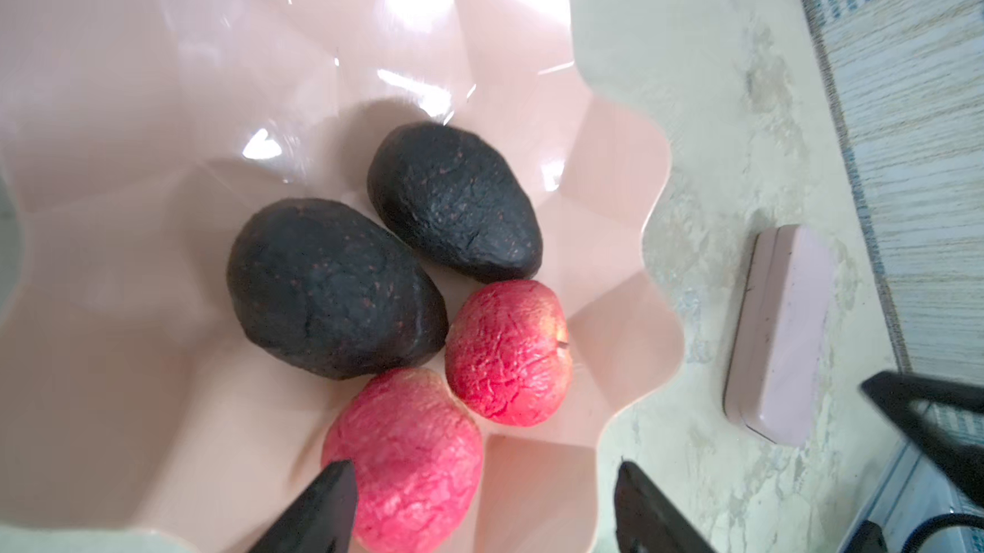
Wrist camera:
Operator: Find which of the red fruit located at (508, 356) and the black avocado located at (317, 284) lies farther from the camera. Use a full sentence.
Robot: From the camera's viewpoint, the farther of the red fruit located at (508, 356) and the black avocado located at (317, 284) is the red fruit.
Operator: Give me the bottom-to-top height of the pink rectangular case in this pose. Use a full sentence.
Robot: The pink rectangular case rises 0.032 m from the work surface.
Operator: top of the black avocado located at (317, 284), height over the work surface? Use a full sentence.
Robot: The top of the black avocado located at (317, 284) is 0.069 m above the work surface.
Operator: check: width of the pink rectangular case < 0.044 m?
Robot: No
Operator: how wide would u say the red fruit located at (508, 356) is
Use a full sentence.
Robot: The red fruit located at (508, 356) is roughly 0.052 m across.
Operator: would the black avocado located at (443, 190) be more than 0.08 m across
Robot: No
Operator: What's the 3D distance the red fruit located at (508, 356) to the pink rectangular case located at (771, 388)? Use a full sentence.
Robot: The straight-line distance between the red fruit located at (508, 356) and the pink rectangular case located at (771, 388) is 0.253 m.
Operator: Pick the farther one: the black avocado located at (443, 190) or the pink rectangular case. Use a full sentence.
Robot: Comparing the pink rectangular case and the black avocado located at (443, 190), the more distant object is the pink rectangular case.
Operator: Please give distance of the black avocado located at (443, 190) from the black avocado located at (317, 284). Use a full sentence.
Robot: The vector from the black avocado located at (443, 190) to the black avocado located at (317, 284) has a length of 0.060 m.
